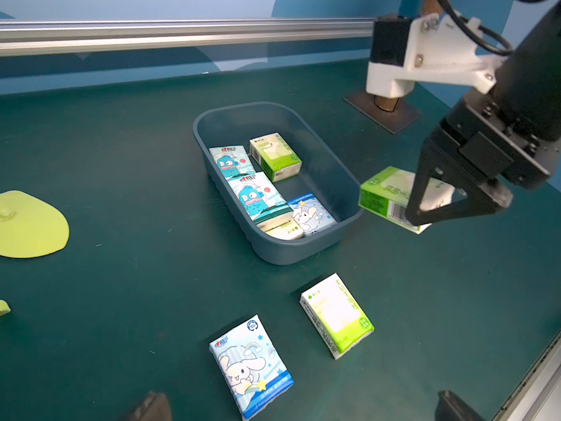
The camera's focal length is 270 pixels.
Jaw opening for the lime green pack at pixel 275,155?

7.7 cm

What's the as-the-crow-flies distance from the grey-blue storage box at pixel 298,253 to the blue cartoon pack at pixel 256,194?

8.7 cm

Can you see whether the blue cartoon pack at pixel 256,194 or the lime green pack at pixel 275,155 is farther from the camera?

The lime green pack

